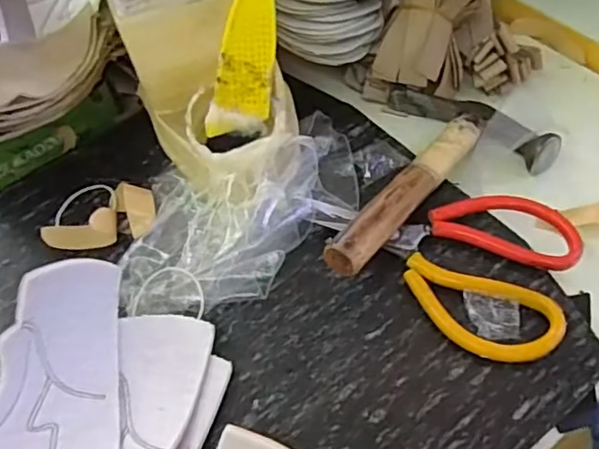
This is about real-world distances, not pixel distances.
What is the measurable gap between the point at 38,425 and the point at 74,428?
0.73 inches

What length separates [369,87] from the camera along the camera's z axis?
1.689 ft

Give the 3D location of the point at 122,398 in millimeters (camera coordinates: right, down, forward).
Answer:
(-102, 101, 354)

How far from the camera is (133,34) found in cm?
41.1

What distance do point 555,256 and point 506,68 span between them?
0.167 metres

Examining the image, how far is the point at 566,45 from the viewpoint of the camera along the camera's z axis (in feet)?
1.664

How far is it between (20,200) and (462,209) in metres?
0.334

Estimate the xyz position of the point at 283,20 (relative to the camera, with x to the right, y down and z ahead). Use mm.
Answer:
(-12, -162, 469)

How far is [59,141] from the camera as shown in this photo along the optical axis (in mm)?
511

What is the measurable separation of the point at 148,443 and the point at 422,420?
0.155 m

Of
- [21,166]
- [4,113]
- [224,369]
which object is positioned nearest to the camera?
[224,369]

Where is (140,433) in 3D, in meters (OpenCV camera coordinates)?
(-0.089, 0.118, 0.343)

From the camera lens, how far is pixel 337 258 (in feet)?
1.168

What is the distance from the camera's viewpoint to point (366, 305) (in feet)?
1.254

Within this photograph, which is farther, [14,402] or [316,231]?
[316,231]

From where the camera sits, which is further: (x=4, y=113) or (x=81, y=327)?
(x=4, y=113)

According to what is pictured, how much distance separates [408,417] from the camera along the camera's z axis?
13.22 inches

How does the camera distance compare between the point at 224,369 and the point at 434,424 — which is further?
the point at 224,369

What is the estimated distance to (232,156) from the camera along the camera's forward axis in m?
0.408

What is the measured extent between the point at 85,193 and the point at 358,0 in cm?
26.9

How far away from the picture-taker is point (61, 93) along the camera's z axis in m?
0.437

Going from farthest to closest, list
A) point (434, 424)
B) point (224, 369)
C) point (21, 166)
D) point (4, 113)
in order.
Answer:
point (21, 166) → point (4, 113) → point (224, 369) → point (434, 424)

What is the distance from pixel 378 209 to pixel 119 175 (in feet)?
0.717
